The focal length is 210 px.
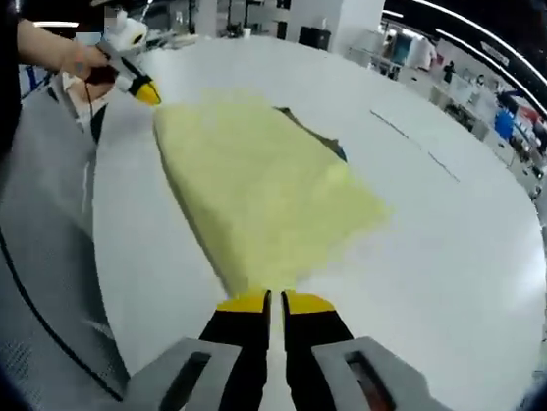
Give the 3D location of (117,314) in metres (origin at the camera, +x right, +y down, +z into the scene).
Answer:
(-0.141, 0.099, 0.129)

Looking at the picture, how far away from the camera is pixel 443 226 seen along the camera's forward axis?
222 millimetres

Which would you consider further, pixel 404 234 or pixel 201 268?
pixel 404 234

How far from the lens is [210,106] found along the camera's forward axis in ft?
1.146

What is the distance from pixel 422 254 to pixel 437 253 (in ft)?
0.093

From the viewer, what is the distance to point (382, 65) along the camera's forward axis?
277.5 cm

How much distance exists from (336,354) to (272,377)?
103 mm

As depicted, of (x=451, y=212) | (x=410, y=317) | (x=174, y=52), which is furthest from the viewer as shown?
(x=174, y=52)

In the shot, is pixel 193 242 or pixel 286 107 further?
pixel 286 107

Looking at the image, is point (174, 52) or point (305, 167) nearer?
point (305, 167)

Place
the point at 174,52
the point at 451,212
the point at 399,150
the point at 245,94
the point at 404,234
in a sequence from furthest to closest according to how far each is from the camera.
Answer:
the point at 174,52, the point at 245,94, the point at 399,150, the point at 451,212, the point at 404,234

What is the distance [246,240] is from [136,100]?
489mm

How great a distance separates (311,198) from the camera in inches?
8.61

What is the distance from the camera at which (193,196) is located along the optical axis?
0.708 feet

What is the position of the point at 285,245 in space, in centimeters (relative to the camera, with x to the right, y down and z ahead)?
(1.0, 3.6, 18.4)

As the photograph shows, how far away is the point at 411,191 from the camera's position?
10.30 inches

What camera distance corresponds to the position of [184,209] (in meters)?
0.209

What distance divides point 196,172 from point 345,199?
177 mm

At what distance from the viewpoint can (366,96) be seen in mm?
506

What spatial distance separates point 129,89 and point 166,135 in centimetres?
12.8

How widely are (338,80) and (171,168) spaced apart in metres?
0.606

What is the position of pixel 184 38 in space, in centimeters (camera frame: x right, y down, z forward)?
(-61.2, -111.9, 97.2)

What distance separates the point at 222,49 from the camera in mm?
826
